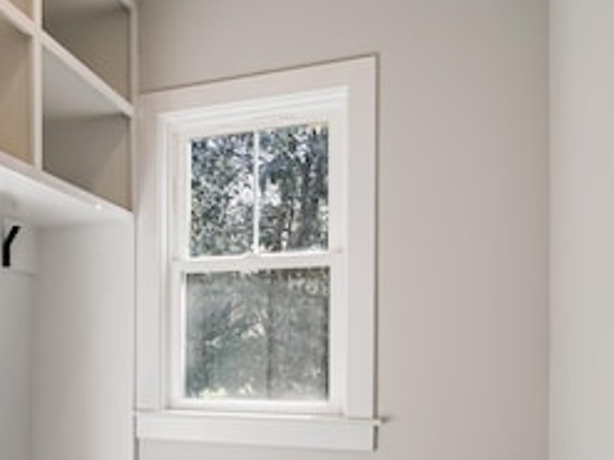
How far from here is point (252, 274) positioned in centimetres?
233

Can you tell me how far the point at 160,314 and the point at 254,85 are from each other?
2.96ft

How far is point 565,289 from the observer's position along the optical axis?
1923 mm

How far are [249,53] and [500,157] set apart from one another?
0.94 metres

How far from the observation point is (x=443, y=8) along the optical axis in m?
2.35

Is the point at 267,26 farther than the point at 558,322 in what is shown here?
Yes

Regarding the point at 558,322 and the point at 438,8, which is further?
the point at 438,8

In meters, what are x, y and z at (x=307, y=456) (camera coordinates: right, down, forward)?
(0.00, 0.80, 2.10)

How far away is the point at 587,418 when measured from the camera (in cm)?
161

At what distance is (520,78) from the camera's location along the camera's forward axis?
2258 mm

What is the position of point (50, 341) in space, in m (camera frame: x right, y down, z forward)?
(-1.03, 0.44, 2.25)

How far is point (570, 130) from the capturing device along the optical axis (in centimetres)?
193

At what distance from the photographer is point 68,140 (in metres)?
2.39

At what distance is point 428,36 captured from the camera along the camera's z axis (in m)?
2.34

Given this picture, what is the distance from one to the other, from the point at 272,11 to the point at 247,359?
1273 mm

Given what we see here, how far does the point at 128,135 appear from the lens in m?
2.36

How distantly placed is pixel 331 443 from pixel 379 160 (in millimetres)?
983

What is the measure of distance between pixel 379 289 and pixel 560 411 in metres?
0.64

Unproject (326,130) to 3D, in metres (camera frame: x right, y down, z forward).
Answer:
(0.04, -0.34, 2.42)

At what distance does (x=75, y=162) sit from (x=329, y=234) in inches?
40.7
